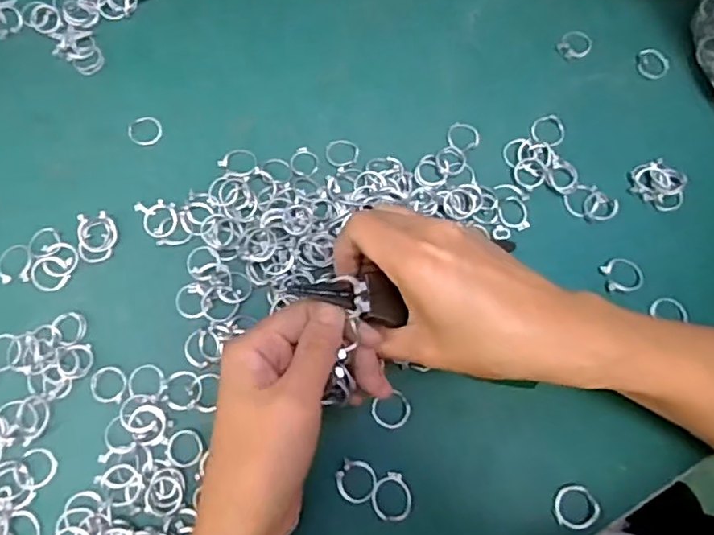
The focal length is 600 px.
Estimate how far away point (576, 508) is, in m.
0.326
